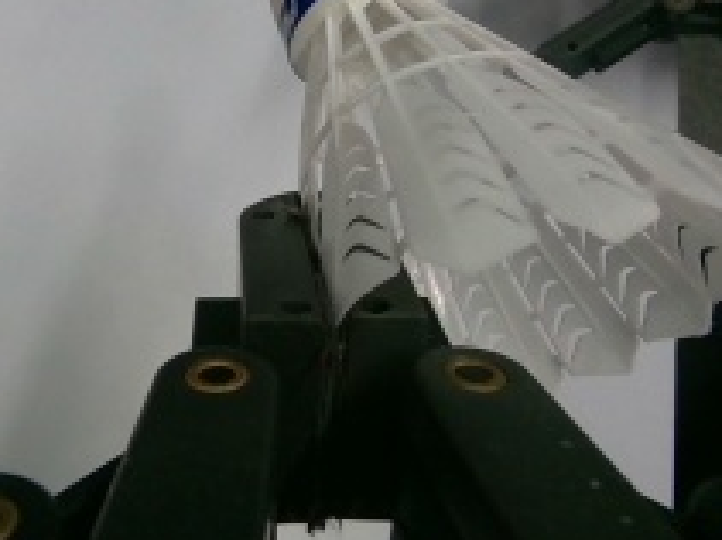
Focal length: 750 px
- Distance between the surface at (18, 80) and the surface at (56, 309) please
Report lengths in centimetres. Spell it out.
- Eleven centimetres
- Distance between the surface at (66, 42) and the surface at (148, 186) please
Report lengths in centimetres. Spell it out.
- Eight centimetres
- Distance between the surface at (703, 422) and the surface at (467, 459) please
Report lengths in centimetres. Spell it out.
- Thirty-two centimetres
